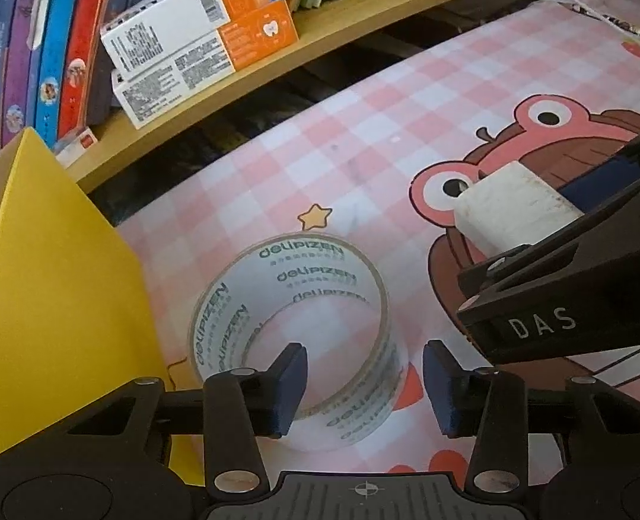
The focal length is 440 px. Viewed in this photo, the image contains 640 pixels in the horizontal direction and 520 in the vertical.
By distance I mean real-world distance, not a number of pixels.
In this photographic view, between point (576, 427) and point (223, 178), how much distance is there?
0.272 metres

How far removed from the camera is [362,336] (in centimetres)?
19.6

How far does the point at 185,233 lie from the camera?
278 mm

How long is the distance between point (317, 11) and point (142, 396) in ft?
1.169

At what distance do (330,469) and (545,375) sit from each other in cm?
9.5

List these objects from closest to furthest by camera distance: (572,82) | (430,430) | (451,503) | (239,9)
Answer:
(451,503), (430,430), (572,82), (239,9)

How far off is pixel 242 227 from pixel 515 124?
180 millimetres

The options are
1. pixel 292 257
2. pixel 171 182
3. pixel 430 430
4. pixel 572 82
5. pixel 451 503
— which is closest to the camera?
pixel 451 503

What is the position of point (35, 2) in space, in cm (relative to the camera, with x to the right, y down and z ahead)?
(-22.5, -19.0, 24.4)

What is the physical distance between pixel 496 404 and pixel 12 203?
0.588 ft

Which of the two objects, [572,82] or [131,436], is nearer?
[131,436]

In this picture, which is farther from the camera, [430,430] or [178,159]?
[178,159]

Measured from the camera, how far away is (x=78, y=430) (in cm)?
7.7

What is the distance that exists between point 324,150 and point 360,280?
0.127 metres

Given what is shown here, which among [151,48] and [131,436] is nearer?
[131,436]

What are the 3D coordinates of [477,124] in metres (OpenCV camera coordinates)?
(0.098, -0.086, 0.257)

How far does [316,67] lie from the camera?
50.2cm

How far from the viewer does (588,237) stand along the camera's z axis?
0.083m

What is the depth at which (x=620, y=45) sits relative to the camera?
0.268 m

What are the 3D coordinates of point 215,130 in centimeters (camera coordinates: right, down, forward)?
(-11.5, -13.8, 45.4)

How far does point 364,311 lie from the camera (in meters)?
0.204

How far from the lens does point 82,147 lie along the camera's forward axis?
0.313 m

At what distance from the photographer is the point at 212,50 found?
0.957 ft
